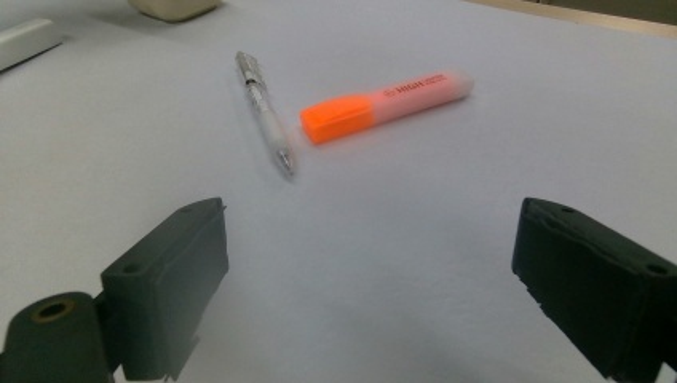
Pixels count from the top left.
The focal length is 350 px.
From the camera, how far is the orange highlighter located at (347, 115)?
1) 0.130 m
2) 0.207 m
2
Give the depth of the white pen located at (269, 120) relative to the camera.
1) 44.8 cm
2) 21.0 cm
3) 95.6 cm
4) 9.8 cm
2
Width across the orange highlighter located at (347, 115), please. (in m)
0.021 m
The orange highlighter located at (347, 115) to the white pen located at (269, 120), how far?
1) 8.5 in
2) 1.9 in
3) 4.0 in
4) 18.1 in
2
